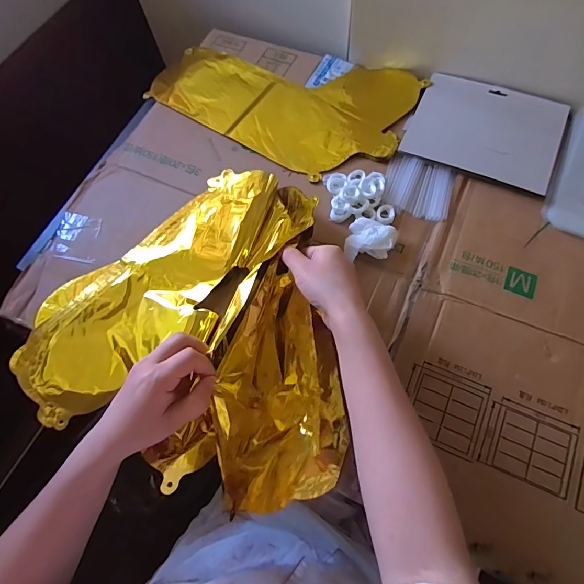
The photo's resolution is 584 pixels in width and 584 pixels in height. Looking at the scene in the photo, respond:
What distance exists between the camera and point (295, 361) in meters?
0.41

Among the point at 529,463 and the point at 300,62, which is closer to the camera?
the point at 529,463

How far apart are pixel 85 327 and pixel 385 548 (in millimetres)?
395

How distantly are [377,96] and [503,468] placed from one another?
0.52m

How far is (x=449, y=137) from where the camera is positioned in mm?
537

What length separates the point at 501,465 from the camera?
39.5cm

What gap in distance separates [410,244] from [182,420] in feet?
1.11

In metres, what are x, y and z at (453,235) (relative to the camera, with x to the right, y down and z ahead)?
(0.205, -0.072, 0.490)

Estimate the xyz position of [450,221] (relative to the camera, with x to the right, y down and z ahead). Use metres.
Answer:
(0.205, -0.091, 0.497)

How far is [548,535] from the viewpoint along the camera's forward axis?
1.222 ft

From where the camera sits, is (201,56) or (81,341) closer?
(81,341)

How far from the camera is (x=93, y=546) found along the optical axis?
763 mm

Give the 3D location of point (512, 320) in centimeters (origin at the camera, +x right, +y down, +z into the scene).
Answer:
(25.2, 3.2, 44.1)

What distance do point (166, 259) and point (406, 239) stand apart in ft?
1.00

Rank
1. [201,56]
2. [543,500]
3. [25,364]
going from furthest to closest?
[201,56], [25,364], [543,500]

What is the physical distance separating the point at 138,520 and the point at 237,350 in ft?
2.04

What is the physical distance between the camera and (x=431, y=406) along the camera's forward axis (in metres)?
0.42

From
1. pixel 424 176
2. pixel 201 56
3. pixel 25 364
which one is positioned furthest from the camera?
pixel 201 56

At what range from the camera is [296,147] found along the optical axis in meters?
0.55

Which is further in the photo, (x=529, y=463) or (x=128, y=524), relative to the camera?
(x=128, y=524)

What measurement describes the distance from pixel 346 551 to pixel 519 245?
433 millimetres

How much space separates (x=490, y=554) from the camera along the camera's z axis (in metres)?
0.37

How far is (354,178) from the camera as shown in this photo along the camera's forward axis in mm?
522
